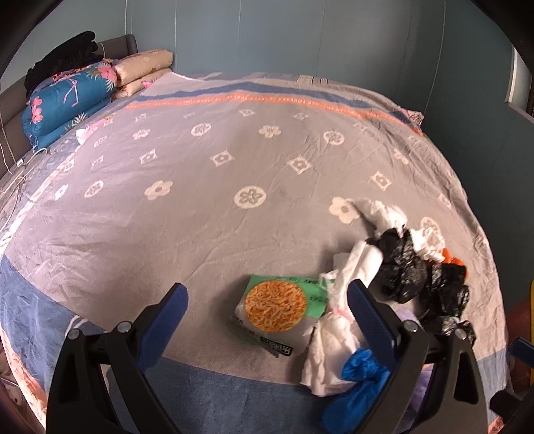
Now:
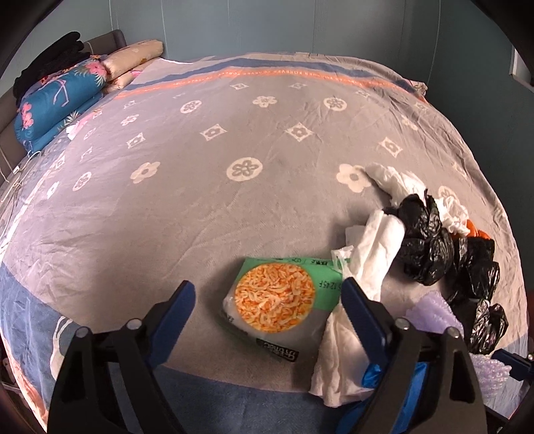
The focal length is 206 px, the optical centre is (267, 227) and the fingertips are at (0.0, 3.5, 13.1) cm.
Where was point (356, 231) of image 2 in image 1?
[342, 258]
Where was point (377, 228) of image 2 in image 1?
[359, 256]
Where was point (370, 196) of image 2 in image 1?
[358, 227]
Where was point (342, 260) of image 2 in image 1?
[327, 281]
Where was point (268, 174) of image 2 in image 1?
[271, 204]
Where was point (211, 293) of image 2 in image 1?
[221, 302]
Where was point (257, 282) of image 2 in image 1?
[262, 295]
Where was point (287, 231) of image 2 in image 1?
[285, 254]
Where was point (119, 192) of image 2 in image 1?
[133, 206]
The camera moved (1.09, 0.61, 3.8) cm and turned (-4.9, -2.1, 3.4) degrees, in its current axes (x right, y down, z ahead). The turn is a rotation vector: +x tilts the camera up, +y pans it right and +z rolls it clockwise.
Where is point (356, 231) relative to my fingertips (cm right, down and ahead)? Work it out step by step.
Same point in image 1: (342, 258)
Lens distortion: small
With the camera's turn undone = (342, 258) rotated by (4.9, 2.1, -3.4) degrees = (351, 236)
Disparity in x = 351 - 356 = -5 px, too small to triangulate
Estimated depth ≈ 16.5 cm
Right of the camera ≈ 7.7 cm
Down from the camera ≈ 0.4 cm
Offset = (right, down, depth) - fingertips = (7.7, 0.4, 16.5) - (0.0, 3.5, 13.1) = (7.7, -3.1, 3.4) cm
Between the fingers? no
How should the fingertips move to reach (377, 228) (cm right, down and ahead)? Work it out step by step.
Same point in image 1: (359, 256)
Lens distortion: too large to triangulate
Estimated depth ≈ 14.5 cm
Right of the camera ≈ 8.7 cm
Down from the camera ≈ 0.1 cm
Offset = (right, down, depth) - fingertips = (8.7, 0.1, 14.5) - (0.0, 3.5, 13.1) = (8.7, -3.4, 1.4) cm
Between the fingers? no
